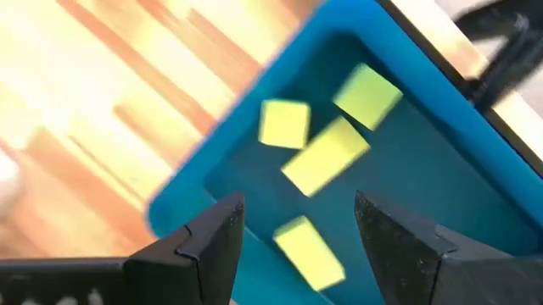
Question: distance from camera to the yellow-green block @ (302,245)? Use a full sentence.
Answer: The yellow-green block @ (302,245) has a depth from the camera of 227 millimeters.

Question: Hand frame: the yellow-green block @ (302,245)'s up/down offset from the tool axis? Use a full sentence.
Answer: In the gripper's frame, the yellow-green block @ (302,245) sits relative to its pointing line, up or down, at 95 millimeters down.

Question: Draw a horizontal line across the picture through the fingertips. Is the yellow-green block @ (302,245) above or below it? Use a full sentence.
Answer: The yellow-green block @ (302,245) appears below the fingertips in the picture.

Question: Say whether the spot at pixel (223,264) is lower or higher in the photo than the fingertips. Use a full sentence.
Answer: In the photo, the spot at pixel (223,264) appears lower than the fingertips.

